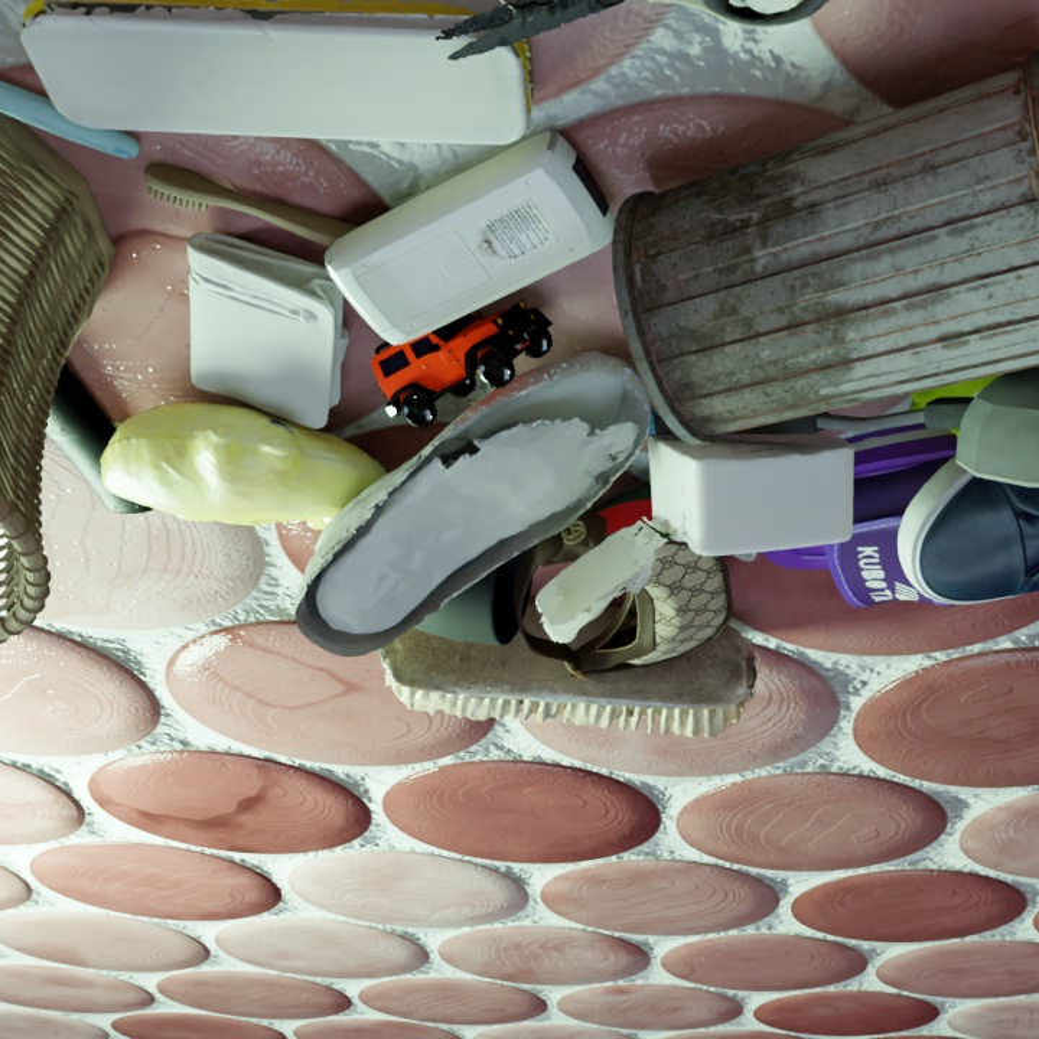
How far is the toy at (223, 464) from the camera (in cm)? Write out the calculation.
Opposite edges: (102, 451), (382, 475)
Actual size parallel to the image plane ≈ 16.7 cm
Size in the image = √((382 - 102)² + (475 - 451)²) = 281 px
Focal length ≈ 1320 px
Depth = focal length · actual size / size in the image = 1320 · 16.7 / 281 = 78.4 cm
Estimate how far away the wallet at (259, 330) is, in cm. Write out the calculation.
Opposite edges: (192, 236), (322, 427)
Actual size parallel to the image plane ≈ 12.4 cm
Size in the image = √((322 - 192)² + (427 - 236)²) = 231 px
Depth = focal length · actual size / size in the image = 1320 · 12.4 / 231 = 70.9 cm
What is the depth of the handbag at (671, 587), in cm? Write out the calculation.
Opposite edges: (520, 602), (730, 602)
Actual size parallel to the image plane ≈ 13.7 cm
Size in the image = 730 - 520 = 210 px
Depth = focal length · actual size / size in the image = 1320 · 13.7 / 210 = 86.1 cm
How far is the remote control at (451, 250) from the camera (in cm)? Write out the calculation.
Opposite edges: (346, 302), (592, 179)
Actual size parallel to the image plane ≈ 13.2 cm
Size in the image = √((592 - 346)² + (302 - 179)²) = 275 px
Depth = focal length · actual size / size in the image = 1320 · 13.2 / 275 = 63.4 cm
